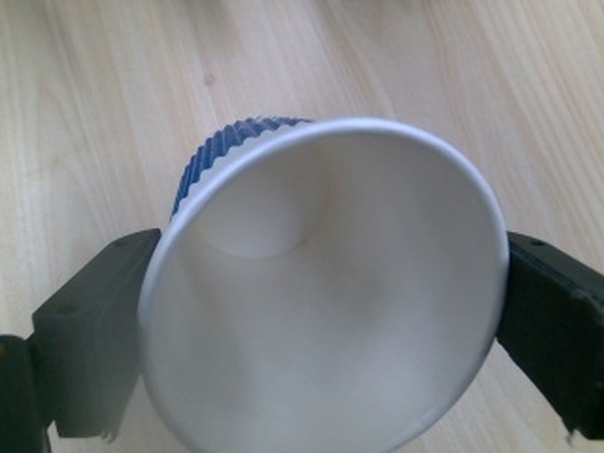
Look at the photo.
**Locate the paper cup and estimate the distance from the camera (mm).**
x=319, y=284, 147 mm

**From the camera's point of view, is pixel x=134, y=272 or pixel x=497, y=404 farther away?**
pixel x=497, y=404

